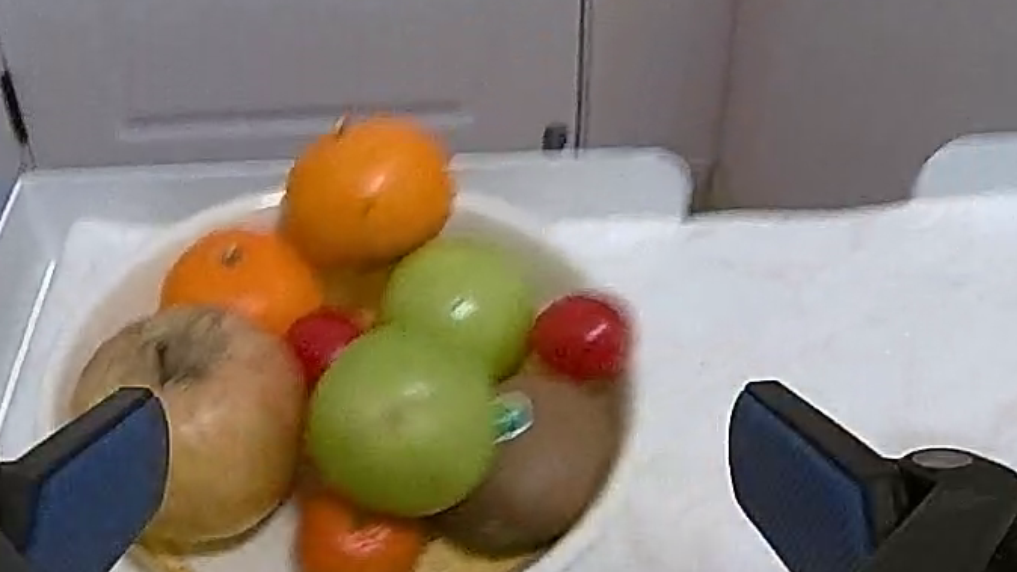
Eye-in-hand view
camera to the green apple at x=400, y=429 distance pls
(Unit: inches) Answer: Maybe 11.4 inches.
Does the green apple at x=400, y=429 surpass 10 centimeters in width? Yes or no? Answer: No.
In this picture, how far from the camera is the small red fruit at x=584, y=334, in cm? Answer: 35.1 centimeters or so.
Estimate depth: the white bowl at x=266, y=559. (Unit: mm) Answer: Roughly 329 millimeters from the viewpoint.
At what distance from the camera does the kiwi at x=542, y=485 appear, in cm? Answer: 31.2 centimeters, roughly.
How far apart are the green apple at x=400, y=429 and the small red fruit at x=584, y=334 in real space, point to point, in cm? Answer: I get 8.3 centimeters.
